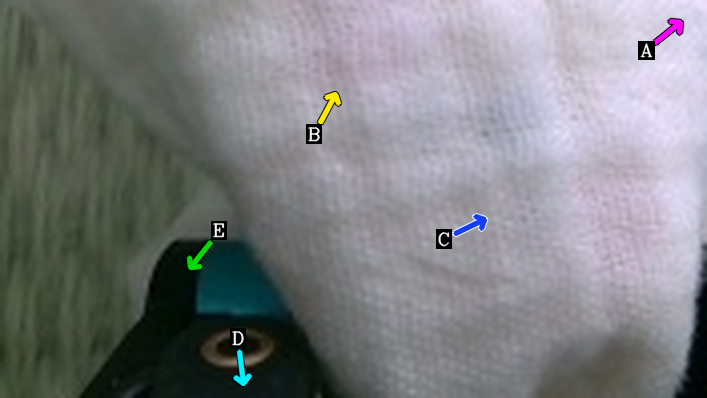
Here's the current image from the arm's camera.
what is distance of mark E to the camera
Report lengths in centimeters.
8.6

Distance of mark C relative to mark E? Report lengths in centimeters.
3.1

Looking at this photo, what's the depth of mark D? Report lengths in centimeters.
6.8

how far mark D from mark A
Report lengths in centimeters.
4.8

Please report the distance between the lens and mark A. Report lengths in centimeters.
7.5

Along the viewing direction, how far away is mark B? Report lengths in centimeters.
6.9

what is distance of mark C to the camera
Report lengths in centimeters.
6.9

